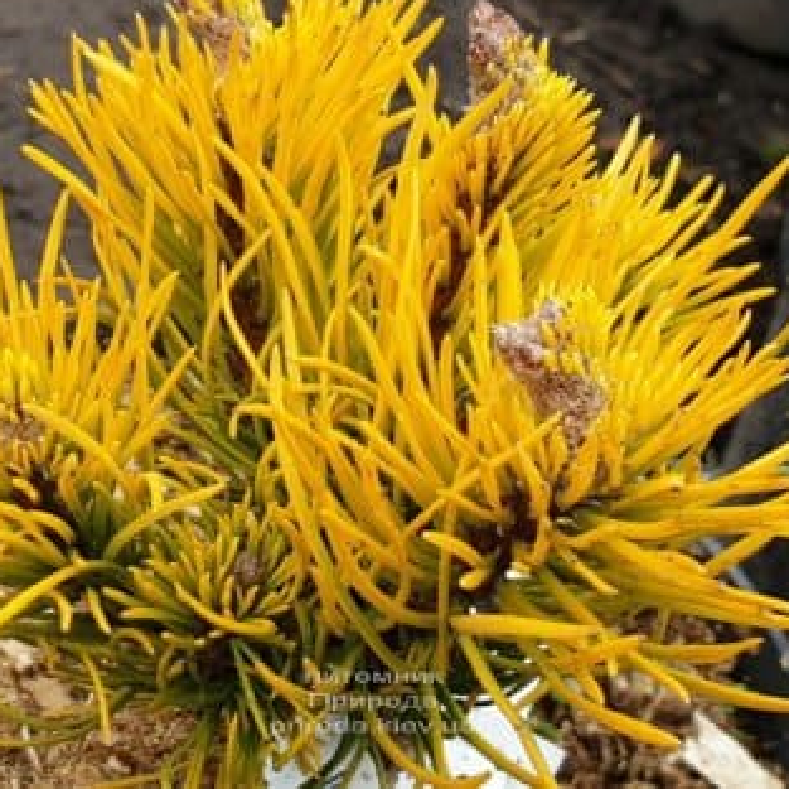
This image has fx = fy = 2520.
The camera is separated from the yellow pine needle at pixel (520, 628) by 17.4 in.
